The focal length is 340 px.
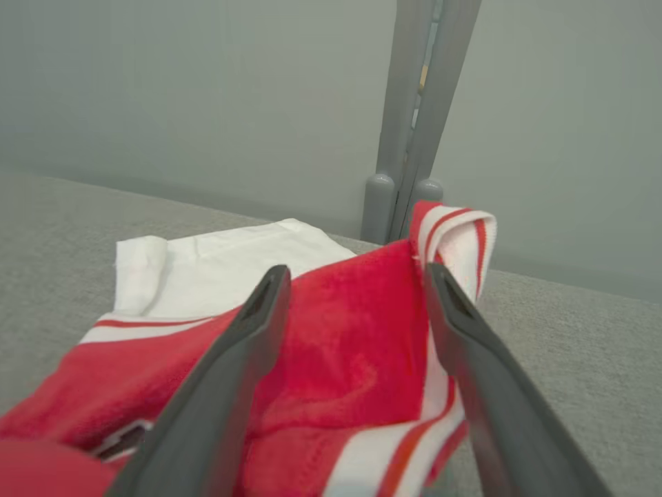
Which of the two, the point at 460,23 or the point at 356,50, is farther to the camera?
the point at 356,50

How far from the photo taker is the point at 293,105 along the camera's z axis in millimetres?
412

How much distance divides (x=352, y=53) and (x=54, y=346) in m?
0.353

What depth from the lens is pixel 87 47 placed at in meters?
0.413

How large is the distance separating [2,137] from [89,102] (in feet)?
0.722

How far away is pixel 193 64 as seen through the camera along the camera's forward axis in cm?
40.0

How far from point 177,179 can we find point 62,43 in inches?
8.35

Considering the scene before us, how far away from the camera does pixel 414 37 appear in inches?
13.20

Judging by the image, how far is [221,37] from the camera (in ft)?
1.218

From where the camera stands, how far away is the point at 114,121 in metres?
0.483

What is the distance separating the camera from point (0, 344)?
0.511 feet

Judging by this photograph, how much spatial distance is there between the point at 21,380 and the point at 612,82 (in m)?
0.498

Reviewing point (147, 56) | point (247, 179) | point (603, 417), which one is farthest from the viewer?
point (247, 179)

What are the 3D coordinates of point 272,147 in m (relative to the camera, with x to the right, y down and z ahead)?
(-0.079, -0.136, 0.460)

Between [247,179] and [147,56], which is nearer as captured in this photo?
[147,56]

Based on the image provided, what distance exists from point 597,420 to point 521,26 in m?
0.332

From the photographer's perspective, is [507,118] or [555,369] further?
[507,118]

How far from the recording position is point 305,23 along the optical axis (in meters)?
0.344

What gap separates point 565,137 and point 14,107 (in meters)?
0.751

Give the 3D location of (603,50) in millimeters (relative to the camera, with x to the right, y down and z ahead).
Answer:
(256, -187, 301)

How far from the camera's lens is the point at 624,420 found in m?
0.147

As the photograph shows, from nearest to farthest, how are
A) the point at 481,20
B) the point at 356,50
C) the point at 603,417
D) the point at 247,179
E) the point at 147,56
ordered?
the point at 603,417 → the point at 481,20 → the point at 356,50 → the point at 147,56 → the point at 247,179

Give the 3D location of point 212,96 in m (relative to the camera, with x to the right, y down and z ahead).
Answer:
(-0.146, -0.189, 0.425)
